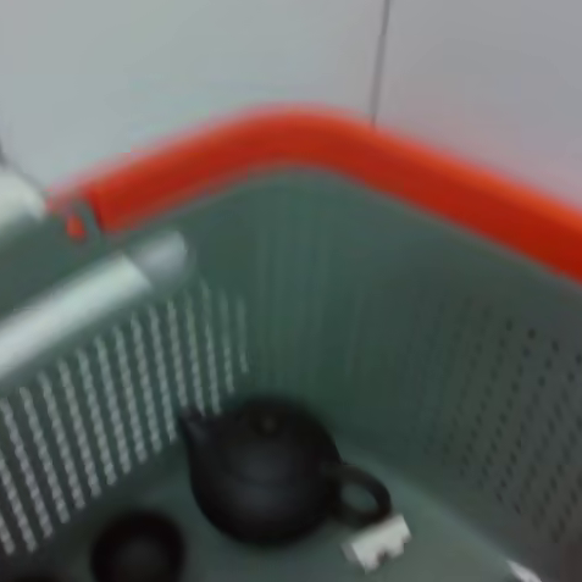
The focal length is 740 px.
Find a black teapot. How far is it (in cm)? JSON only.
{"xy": [270, 475], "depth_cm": 37.4}
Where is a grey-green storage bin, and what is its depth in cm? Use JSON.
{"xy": [299, 255], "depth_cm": 37.5}
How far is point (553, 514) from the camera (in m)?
0.354
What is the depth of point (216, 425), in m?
0.403
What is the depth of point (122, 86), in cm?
48.9
